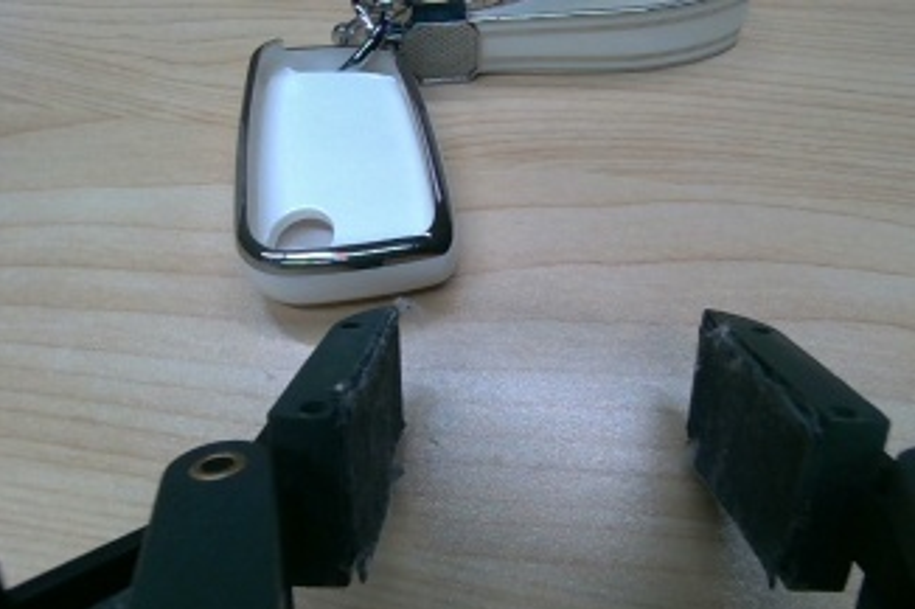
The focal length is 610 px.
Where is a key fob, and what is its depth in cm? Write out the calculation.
Location: (343, 228)
Endpoints: (237, 174), (442, 174)
Size in pixels = 442 - 237 = 205 px
Real size ≈ 4.0 cm
Depth = focal length × real size / size in pixels = 610 × 4.0 / 205 = 11.9 cm
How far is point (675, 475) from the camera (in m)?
0.105
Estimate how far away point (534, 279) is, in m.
0.125
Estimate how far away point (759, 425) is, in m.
0.075
